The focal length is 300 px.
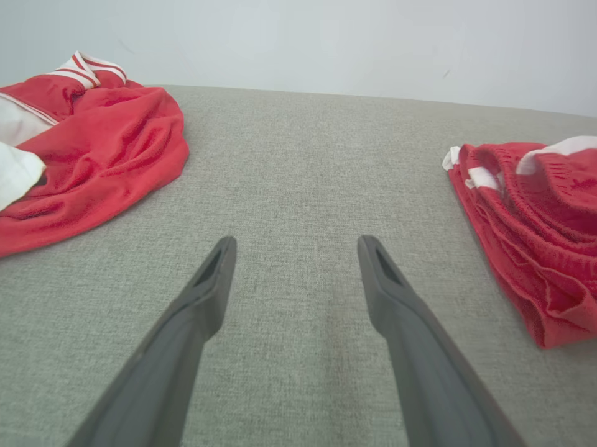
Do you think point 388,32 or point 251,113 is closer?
point 251,113

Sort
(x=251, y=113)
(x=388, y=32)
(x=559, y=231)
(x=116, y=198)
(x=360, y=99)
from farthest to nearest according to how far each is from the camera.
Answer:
(x=388, y=32), (x=360, y=99), (x=251, y=113), (x=116, y=198), (x=559, y=231)

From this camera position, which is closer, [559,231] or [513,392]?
[513,392]

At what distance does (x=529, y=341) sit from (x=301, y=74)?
0.586m

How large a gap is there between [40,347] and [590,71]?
0.894 m

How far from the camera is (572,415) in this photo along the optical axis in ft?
0.445

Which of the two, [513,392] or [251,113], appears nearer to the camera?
[513,392]

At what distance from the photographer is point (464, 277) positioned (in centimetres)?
18.2

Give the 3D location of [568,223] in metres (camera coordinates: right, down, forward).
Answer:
(0.156, 0.000, 0.170)

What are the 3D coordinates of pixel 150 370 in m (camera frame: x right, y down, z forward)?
(-0.031, 0.031, 0.061)

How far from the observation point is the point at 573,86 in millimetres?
588

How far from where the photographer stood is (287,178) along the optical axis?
242 millimetres

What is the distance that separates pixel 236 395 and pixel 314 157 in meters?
0.194

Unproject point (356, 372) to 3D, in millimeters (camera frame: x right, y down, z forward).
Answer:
(29, 73, 145)

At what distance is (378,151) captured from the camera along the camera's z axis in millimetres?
278

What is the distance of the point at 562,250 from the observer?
5.98 inches

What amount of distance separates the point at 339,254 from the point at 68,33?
2.354 ft

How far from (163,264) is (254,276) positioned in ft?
0.183

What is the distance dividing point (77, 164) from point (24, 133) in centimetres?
6.0

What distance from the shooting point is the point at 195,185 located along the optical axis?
23.1cm

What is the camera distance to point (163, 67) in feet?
1.983

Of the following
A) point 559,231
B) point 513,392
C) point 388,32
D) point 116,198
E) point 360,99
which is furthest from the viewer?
point 388,32

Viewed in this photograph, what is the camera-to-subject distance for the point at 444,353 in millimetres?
66
